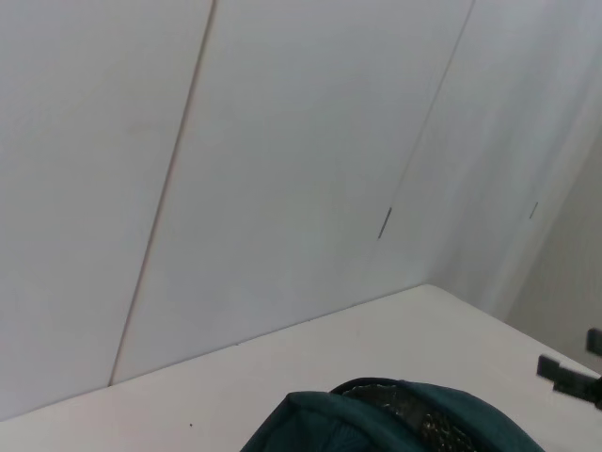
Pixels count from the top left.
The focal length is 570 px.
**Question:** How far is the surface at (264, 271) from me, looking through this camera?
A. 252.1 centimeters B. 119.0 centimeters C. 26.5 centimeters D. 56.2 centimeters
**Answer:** D. 56.2 centimeters

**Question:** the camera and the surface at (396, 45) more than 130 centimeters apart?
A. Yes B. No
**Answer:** B. No

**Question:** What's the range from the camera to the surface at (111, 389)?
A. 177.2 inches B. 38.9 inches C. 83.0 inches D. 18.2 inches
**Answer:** D. 18.2 inches

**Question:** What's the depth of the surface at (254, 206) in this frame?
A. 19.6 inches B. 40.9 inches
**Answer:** A. 19.6 inches

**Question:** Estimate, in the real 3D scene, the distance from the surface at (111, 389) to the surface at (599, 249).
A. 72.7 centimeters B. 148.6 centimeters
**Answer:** B. 148.6 centimeters

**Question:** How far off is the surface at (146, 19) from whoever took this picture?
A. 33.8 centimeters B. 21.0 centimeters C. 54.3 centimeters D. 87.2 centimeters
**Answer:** A. 33.8 centimeters

